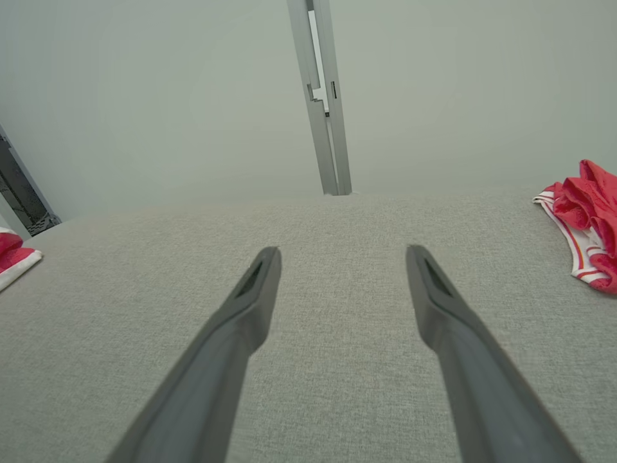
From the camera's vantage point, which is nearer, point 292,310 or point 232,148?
point 292,310

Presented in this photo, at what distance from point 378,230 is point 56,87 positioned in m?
0.98

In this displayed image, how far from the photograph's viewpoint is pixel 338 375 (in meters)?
0.22

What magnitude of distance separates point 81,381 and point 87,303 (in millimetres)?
111

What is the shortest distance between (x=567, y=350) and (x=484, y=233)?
0.15m

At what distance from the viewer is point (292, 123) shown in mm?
756

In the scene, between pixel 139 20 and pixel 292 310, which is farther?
pixel 139 20

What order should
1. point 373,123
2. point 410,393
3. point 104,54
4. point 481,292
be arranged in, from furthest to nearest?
point 104,54, point 373,123, point 481,292, point 410,393

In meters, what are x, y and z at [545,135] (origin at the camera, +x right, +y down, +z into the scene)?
(0.498, -0.203, 0.624)

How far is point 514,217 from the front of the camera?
1.154 feet

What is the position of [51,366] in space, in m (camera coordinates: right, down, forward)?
(-0.231, 0.121, 0.292)

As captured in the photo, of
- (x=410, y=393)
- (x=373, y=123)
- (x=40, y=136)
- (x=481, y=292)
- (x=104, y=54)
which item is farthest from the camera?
(x=40, y=136)

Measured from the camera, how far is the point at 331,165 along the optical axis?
787 millimetres

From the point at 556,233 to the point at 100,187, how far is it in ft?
3.80

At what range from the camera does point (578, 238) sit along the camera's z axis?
0.961ft

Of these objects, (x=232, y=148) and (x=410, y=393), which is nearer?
(x=410, y=393)

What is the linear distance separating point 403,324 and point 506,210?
0.750ft

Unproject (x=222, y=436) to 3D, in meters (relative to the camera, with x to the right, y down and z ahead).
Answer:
(-0.017, 0.041, 0.064)

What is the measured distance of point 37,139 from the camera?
98.1 centimetres

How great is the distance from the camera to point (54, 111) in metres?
0.91

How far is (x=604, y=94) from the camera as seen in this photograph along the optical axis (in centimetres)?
55.8

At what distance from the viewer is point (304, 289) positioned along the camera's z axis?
0.30 metres

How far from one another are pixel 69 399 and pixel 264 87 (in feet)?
2.18
